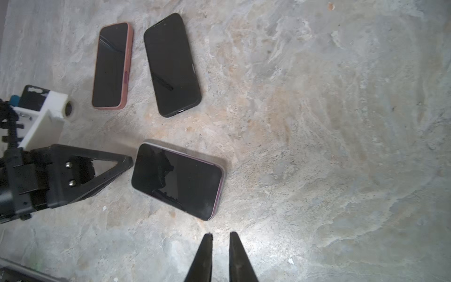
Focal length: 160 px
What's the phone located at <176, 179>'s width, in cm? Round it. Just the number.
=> 7
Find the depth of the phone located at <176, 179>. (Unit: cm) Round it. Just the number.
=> 23
